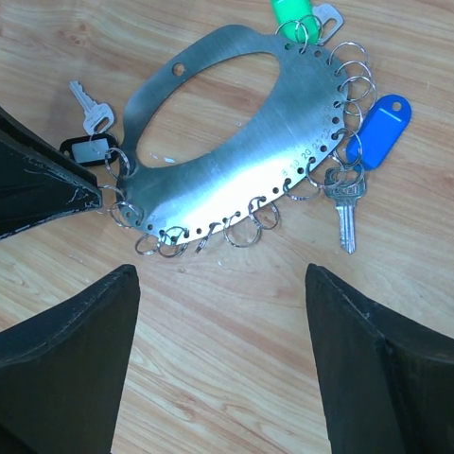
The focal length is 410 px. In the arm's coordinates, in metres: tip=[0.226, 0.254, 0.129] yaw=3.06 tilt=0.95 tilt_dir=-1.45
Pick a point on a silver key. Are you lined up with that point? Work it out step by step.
Silver key: pixel (344, 191)
Going straight down, the gripper lands at: (265, 259)
Error right in the picture ~ 0.050 m
Error up in the picture ~ 0.041 m
Picture right, in the arm's axes = (cos(yaw), sin(yaw)) = (cos(3.06), sin(3.06)) = (-0.997, 0.082)
Picture up, in the arm's axes = (-sin(yaw), cos(yaw)) = (-0.082, -0.997)
Move = error right * picture right + error up * picture up = 0.050 * (-0.997, 0.082) + 0.041 * (-0.082, -0.997) = (-0.053, -0.037) m
New position = tip + move = (0.226, 0.254) + (-0.053, -0.037) = (0.173, 0.217) m
Length of the move = sqrt((-0.053)**2 + (-0.037)**2) = 0.065 m
Lined up (within 0.02 m)? 0.065 >= 0.02, so no
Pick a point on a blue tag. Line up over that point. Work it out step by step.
Blue tag: pixel (386, 122)
Going straight down, the gripper lands at: (265, 259)
Error right in the picture ~ 0.075 m
Error up in the picture ~ 0.079 m
Picture right, in the arm's axes = (cos(yaw), sin(yaw)) = (cos(3.06), sin(3.06)) = (-0.997, 0.082)
Picture up, in the arm's axes = (-sin(yaw), cos(yaw)) = (-0.082, -0.997)
Move = error right * picture right + error up * picture up = 0.075 * (-0.997, 0.082) + 0.079 * (-0.082, -0.997) = (-0.081, -0.073) m
New position = tip + move = (0.226, 0.254) + (-0.081, -0.073) = (0.145, 0.181) m
Length of the move = sqrt((-0.081)**2 + (-0.073)**2) = 0.109 m
Lined up before the move (within 0.02 m)? 0.109 >= 0.02, so no
